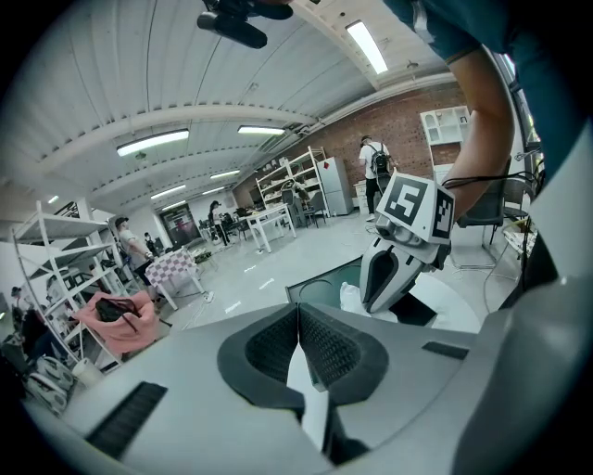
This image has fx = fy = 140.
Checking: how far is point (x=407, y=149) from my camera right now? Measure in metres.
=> 2.584 m
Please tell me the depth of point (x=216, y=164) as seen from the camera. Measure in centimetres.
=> 444.8 cm
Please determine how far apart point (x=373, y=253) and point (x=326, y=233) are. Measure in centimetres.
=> 293.7 cm
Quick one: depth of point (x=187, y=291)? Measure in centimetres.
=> 221.3 cm
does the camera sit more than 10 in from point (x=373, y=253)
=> no
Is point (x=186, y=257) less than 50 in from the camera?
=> no
